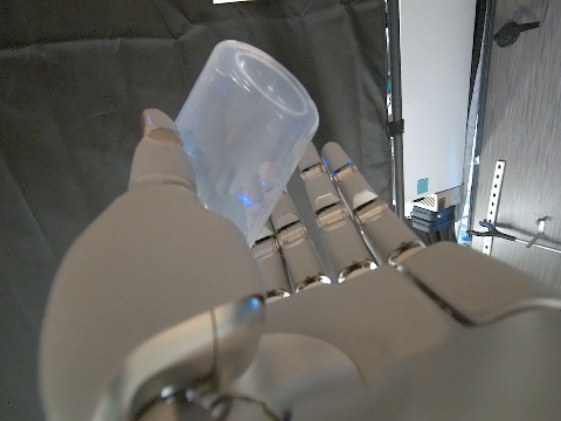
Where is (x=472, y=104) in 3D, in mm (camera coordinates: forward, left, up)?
(1384, -1006, 508)

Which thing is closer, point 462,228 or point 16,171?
point 16,171

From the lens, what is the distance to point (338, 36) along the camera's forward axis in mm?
473

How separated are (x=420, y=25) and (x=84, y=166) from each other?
1.432m

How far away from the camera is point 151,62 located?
418 millimetres

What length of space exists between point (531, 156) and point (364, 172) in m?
1.148

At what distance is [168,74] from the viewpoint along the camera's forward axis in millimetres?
427

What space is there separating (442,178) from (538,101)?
1.568 feet

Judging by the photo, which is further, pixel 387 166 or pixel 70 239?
pixel 387 166

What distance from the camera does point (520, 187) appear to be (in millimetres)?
1239

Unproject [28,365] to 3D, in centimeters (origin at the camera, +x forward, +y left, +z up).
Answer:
(50.0, 49.5, -28.0)

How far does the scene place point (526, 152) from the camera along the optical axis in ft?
3.925

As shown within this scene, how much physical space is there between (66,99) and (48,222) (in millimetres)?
191

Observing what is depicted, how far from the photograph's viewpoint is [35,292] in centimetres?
46.6

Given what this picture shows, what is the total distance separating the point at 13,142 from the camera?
396mm

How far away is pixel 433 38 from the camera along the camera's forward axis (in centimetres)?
125.0

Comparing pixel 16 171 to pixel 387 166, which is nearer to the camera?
pixel 16 171
